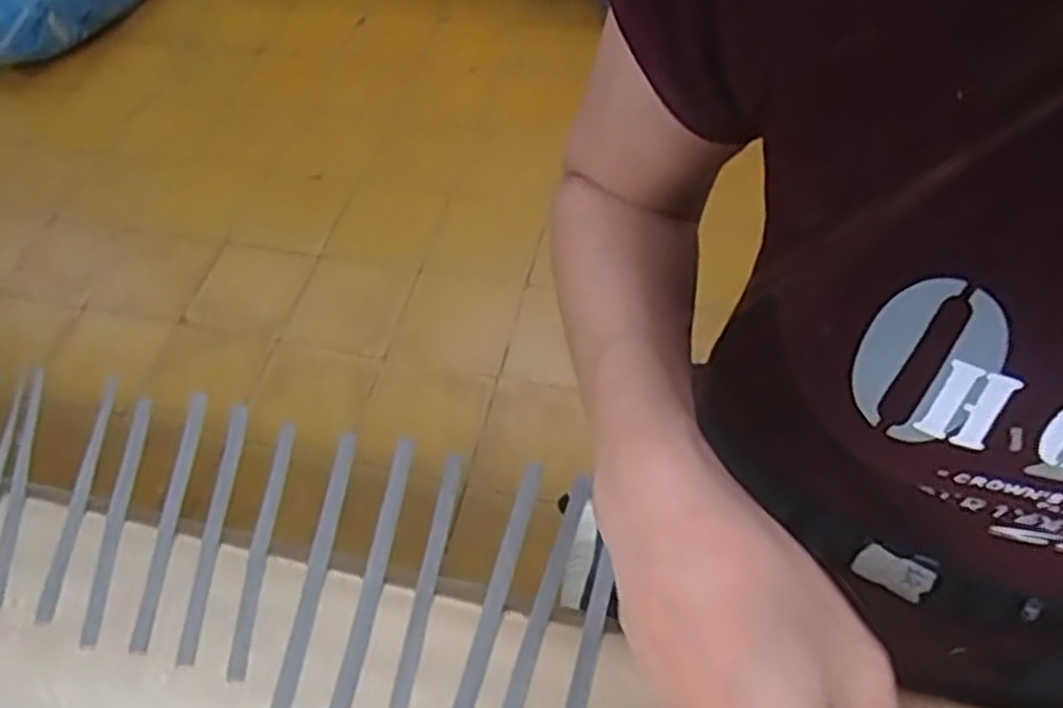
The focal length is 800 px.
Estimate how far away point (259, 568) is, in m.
0.390
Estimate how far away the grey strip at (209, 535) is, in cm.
39.7
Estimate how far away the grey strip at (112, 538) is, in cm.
40.5
